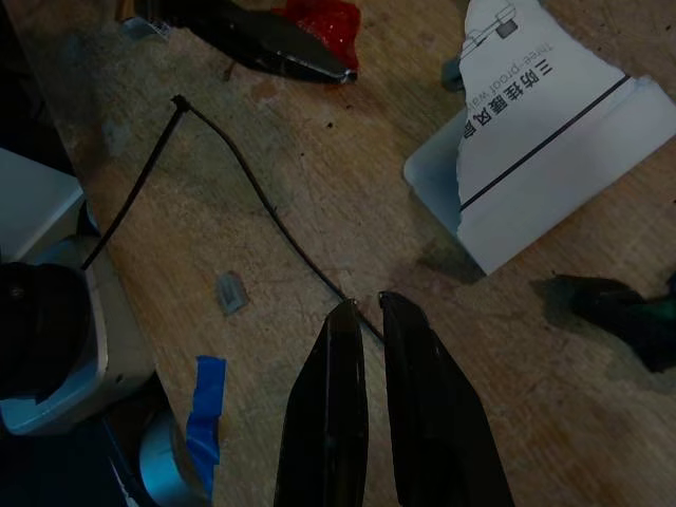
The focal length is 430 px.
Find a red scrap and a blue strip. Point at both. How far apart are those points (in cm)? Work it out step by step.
Red scrap: pixel (332, 20), depth ~ 22.4 cm
Blue strip: pixel (209, 390), depth ~ 21.3 cm
Offset across the image ~ 19.8 cm
Depth offset = 22.4 - 21.3 = 1.1 cm
Total distance = sqrt(offset across the image**2 + depth offset**2) = sqrt(19.8**2 + 1.1**2) = 19.8 cm
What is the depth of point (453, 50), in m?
0.20
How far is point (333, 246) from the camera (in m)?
0.20
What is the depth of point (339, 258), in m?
0.20
